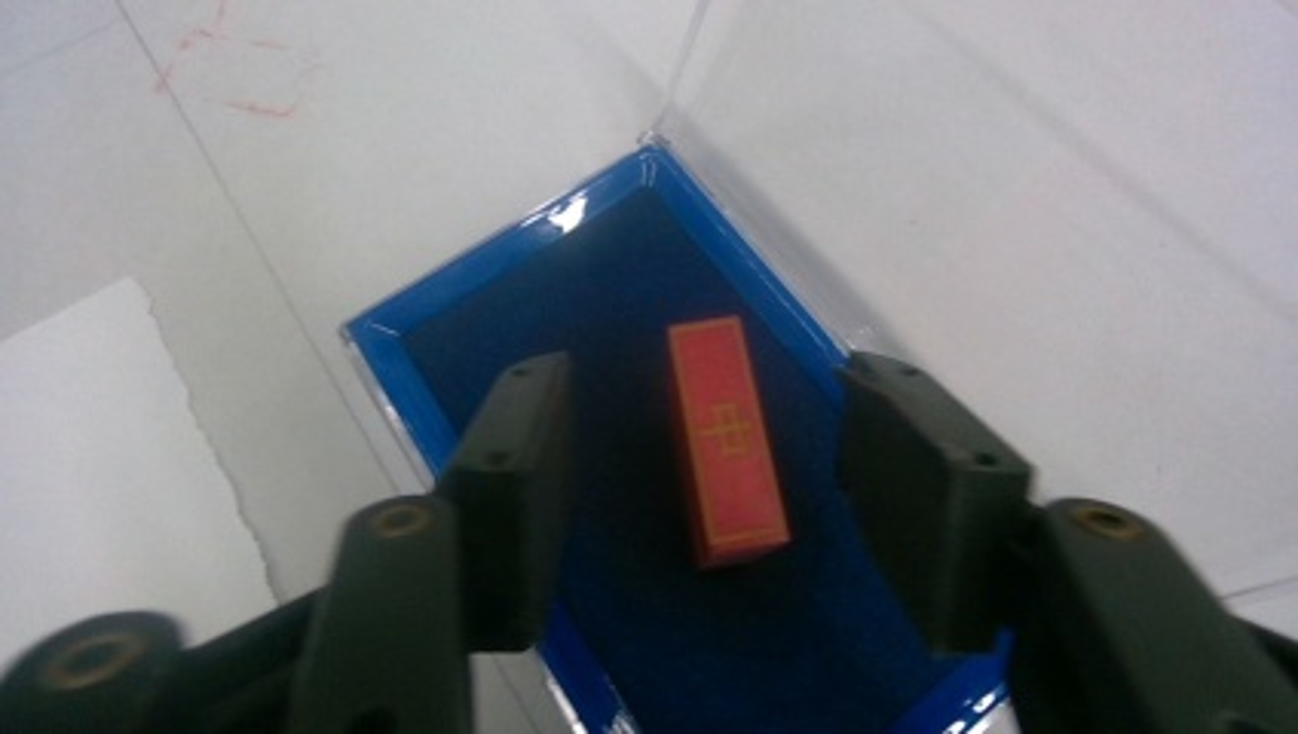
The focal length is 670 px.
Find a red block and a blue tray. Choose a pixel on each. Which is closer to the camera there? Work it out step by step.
Red block: at (727, 441), depth ~ 9.8 cm
Blue tray: at (460, 307), depth ~ 14.4 cm
Comparison: 9.8 < 14.4
Answer: red block
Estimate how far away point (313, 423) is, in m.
0.152
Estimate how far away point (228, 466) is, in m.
0.149
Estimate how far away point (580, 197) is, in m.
0.151
